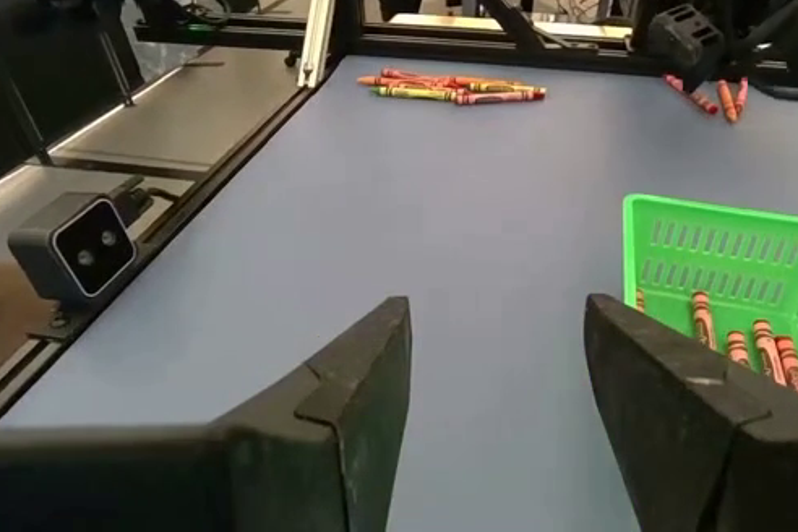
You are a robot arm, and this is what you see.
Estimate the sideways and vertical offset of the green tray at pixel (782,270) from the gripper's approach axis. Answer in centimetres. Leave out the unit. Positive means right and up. (+17.0, -6.0)
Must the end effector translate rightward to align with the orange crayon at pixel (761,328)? Yes.
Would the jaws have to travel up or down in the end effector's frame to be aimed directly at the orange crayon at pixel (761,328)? down
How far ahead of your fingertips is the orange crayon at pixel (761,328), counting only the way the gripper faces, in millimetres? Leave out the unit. 146
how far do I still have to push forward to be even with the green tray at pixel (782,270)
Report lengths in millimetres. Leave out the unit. 164
